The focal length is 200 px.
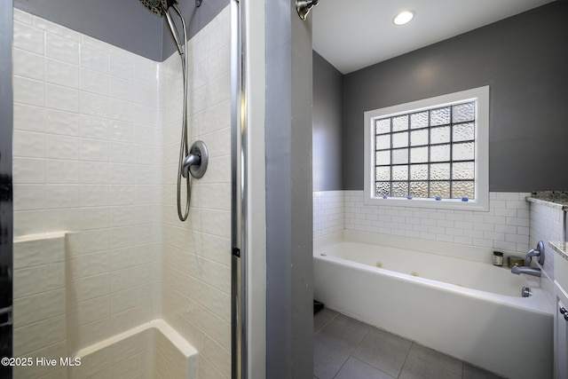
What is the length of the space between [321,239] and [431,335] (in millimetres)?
1234

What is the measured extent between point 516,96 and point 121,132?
10.1 ft

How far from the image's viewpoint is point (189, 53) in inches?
39.8

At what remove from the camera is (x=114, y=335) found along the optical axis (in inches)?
42.1

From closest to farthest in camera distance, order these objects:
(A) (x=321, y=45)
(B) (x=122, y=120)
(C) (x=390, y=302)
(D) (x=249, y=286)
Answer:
(D) (x=249, y=286) → (B) (x=122, y=120) → (C) (x=390, y=302) → (A) (x=321, y=45)

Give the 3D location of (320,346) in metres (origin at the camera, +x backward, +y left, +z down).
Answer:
(-1.50, -0.27, 1.16)

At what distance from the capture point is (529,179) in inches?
69.4

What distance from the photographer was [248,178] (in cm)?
66

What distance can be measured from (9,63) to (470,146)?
120 inches

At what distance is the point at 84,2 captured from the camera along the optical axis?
3.21 feet

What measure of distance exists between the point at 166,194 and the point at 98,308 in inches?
25.2

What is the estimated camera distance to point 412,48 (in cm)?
227

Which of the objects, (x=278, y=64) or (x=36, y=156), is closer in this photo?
(x=278, y=64)

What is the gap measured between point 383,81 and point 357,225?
185 centimetres

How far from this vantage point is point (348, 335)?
1606mm

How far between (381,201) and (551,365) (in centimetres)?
168

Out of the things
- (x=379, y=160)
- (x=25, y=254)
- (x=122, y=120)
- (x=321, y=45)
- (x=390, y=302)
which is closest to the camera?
(x=25, y=254)

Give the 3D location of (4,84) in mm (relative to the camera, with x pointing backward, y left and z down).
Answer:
(-494, 679, -255)

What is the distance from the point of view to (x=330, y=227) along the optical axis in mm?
2570

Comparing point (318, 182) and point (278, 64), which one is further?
point (318, 182)

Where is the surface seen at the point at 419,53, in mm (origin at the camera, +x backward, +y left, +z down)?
(-2266, -1512, -1517)

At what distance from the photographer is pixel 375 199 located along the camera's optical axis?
8.51ft

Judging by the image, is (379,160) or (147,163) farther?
(379,160)
